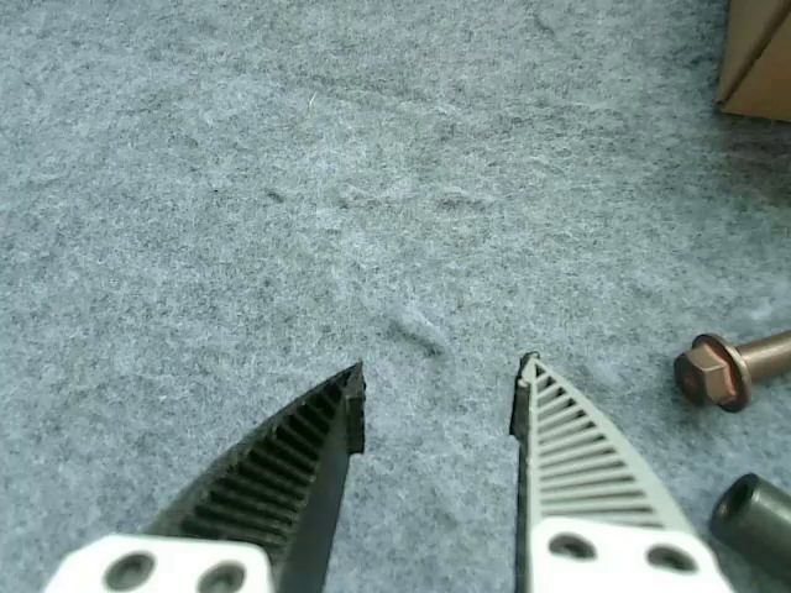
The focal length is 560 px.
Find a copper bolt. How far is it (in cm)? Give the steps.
Position in the image: (718, 371)
Edges: (732, 345), (734, 411)
Size in the image = √((734 - 732)² + (411 - 345)²) = 66 px
Real size ≈ 1.6 cm
Distance = focal length × real size / size in the image = 560 × 1.6 / 66 = 13.6 cm
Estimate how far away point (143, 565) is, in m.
0.073
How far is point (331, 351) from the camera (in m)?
0.164
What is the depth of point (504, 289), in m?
0.165
